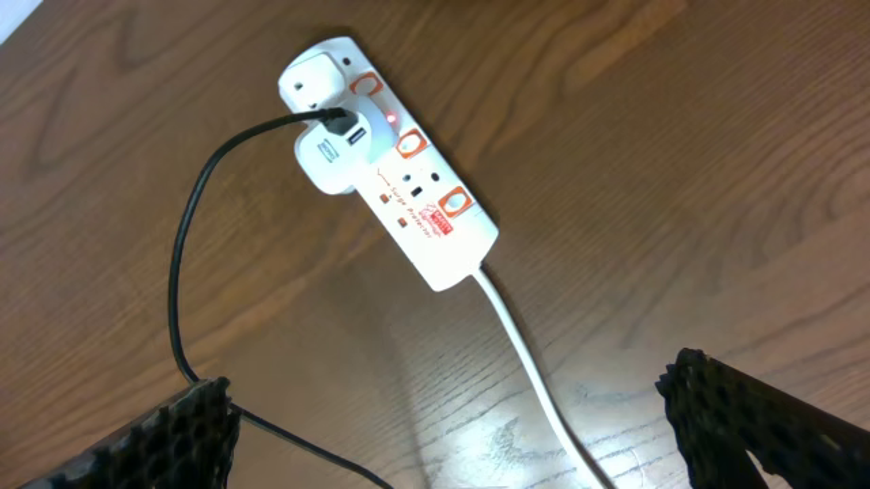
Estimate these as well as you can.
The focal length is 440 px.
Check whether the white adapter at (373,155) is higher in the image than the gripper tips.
yes

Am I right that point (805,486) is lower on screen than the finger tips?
yes

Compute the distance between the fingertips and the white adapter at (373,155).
about 22.8 cm

